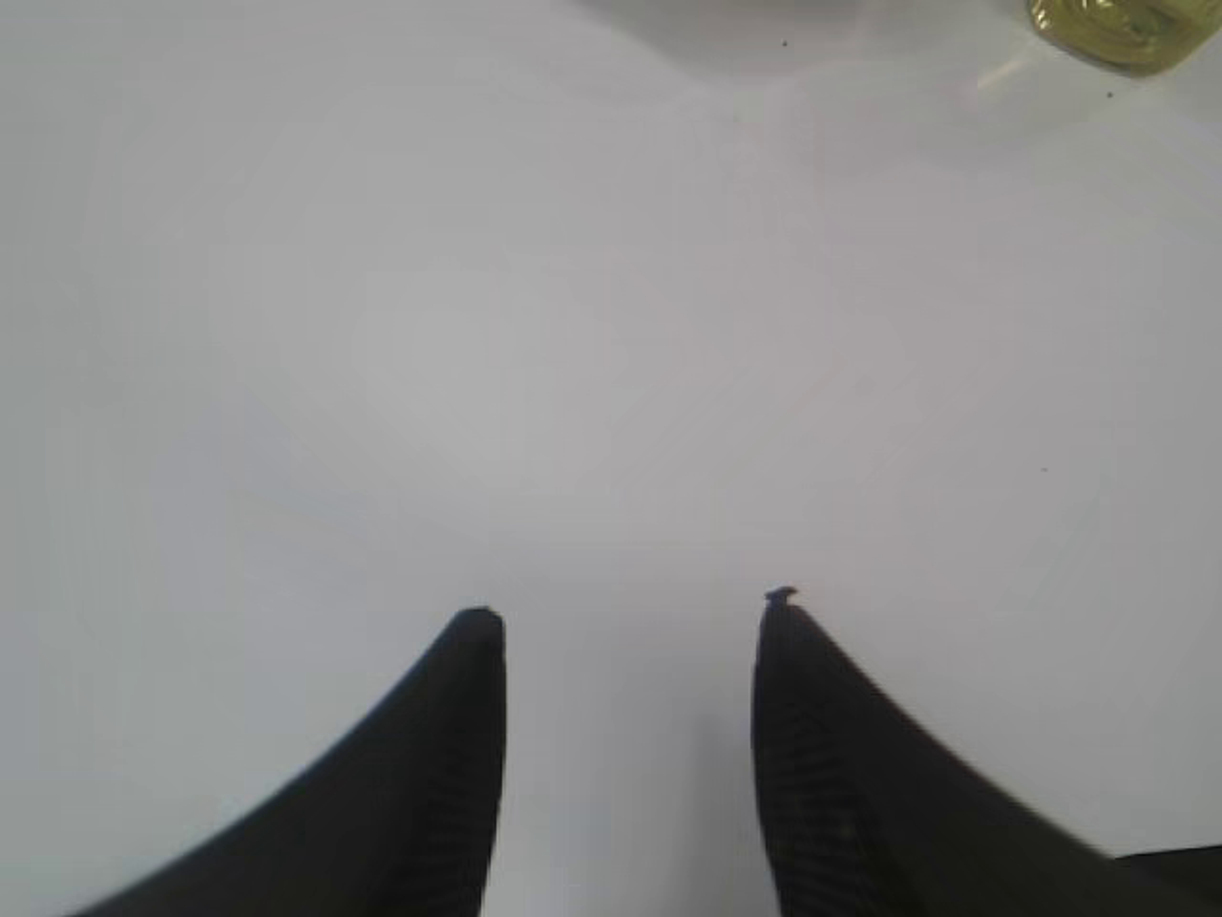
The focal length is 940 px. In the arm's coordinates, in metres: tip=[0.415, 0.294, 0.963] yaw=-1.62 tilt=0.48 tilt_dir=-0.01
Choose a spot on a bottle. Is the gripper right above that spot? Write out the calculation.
Bottle: pixel (1138, 37)
Spot straight below the gripper: (632, 588)
Error right in the picture ≈ 0.171 m
Error up in the picture ≈ 0.187 m
Picture right, in the arm's axes = (cos(yaw), sin(yaw)) = (cos(-1.62), sin(-1.62)) = (-0.049, -0.999)
Picture up, in the arm's axes = (-sin(yaw), cos(yaw)) = (0.999, -0.049)
Move = error right × picture right + error up × picture up = 0.171 × (-0.049, -0.999) + 0.187 × (0.999, -0.049) = (0.178, -0.180) m
Goal = tip + move = (0.415, 0.294) + (0.178, -0.180) = (0.593, 0.114) m
Distance to move = √(0.178² + (-0.180)²) = 0.253 m
Lined up (within 0.02 m)? 0.253 ≥ 0.02, so no
